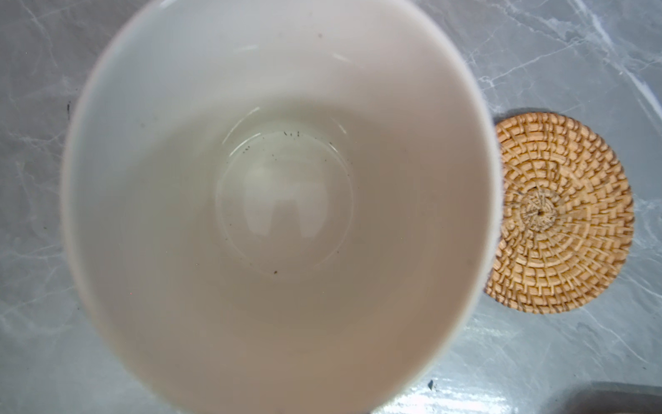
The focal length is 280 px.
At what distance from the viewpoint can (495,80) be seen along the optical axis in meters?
0.17

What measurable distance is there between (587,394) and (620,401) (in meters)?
0.02

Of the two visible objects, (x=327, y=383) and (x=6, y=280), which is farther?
(x=6, y=280)

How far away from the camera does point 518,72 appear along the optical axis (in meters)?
0.18

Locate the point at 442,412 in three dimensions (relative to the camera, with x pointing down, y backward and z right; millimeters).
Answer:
(110, -173, 63)

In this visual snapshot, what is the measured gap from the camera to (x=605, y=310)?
0.608 feet

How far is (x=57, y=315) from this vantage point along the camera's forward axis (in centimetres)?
14.3

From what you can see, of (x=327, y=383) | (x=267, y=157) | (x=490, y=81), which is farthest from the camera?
(x=490, y=81)

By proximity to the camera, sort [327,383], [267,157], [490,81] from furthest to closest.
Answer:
[490,81], [267,157], [327,383]

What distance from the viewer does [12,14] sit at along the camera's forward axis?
137mm

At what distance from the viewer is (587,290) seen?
0.18 meters

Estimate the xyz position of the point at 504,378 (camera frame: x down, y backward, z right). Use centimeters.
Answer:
(9.2, -17.7, 9.9)

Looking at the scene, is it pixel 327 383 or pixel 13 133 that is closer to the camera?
pixel 327 383

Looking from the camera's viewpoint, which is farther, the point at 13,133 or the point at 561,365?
the point at 561,365

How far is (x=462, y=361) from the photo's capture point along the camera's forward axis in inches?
6.85

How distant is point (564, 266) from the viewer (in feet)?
0.58

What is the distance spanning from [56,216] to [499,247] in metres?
0.25

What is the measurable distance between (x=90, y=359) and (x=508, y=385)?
0.24 meters

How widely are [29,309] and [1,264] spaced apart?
0.03m

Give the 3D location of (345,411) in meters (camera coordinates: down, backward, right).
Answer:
(0.041, -0.063, 0.003)

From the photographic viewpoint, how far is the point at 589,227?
0.18 metres

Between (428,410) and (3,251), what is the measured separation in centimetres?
25.2

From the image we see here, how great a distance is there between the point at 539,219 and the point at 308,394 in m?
0.17
